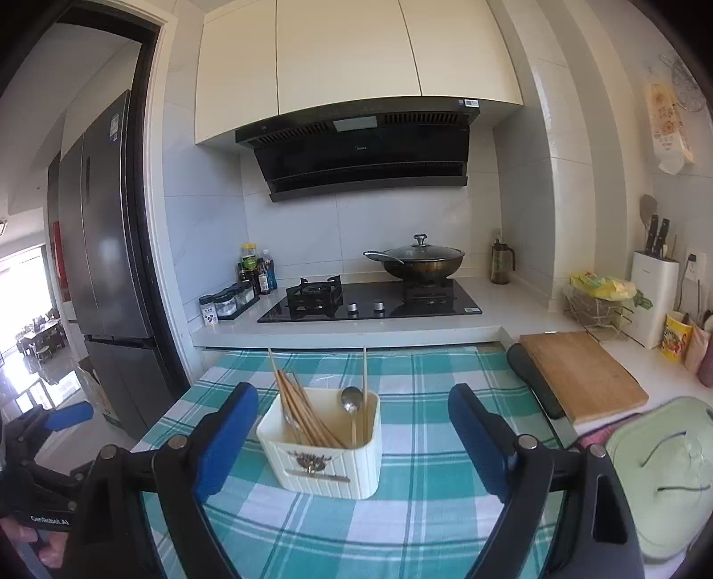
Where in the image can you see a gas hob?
[369,303]

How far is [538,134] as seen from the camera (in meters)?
0.606

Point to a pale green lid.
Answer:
(664, 471)

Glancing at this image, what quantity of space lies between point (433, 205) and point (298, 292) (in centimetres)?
71.8

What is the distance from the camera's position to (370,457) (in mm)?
312

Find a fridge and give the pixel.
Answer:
(107, 249)

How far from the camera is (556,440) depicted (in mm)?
349

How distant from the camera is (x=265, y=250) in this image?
1319 mm

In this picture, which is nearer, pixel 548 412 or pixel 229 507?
pixel 229 507

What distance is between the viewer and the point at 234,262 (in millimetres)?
1182

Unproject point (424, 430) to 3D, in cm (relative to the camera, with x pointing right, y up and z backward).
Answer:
(13.6, -22.7, -46.3)

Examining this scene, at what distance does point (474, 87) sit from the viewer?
0.633 meters

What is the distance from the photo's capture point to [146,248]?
2.305 feet

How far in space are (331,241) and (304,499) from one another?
1.114 m

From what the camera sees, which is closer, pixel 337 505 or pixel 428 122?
pixel 337 505

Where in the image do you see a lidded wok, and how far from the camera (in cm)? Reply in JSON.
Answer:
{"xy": [419, 260], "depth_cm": 85.0}

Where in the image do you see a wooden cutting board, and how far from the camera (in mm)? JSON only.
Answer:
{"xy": [579, 374], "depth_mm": 394}

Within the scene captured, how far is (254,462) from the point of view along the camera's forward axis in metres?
0.416

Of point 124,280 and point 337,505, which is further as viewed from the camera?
point 124,280

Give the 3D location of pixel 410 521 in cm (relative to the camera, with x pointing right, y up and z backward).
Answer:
(8.1, -29.6, -28.8)

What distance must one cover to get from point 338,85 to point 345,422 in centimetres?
98.4

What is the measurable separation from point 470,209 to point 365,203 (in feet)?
1.617
